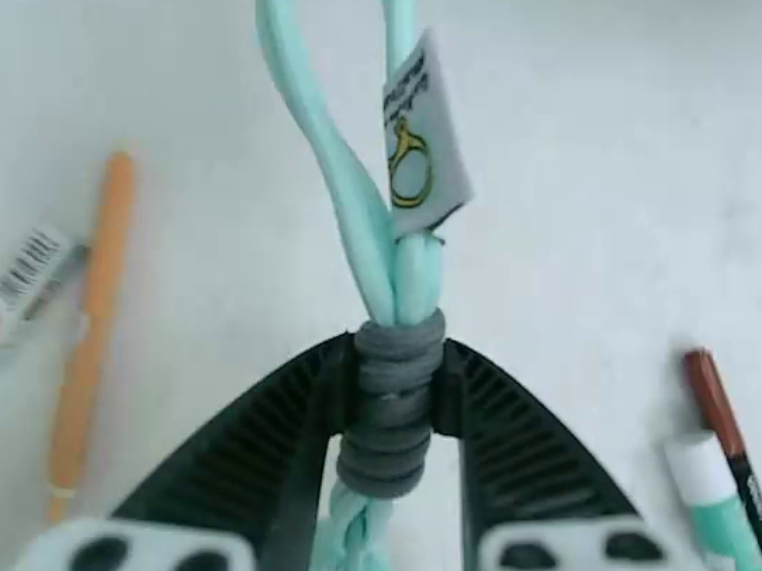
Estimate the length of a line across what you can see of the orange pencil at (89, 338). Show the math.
True span ≈ 14.9 cm
Edges: (53, 521), (127, 154)
Span in the image = √((127 − 53)² + (521 − 154)²) = 374 px
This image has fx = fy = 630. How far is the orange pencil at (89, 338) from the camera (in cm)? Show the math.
Distance = focal length × true span ÷ span in the image = 630 × 14.9 ÷ 374 = 25.1 cm
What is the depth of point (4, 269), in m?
0.255
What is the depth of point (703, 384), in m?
0.258
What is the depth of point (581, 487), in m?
0.090
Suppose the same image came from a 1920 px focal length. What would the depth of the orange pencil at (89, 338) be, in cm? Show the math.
Distance = focal length × true span ÷ span in the image = 1920 × 14.9 ÷ 374 = 76.5 cm
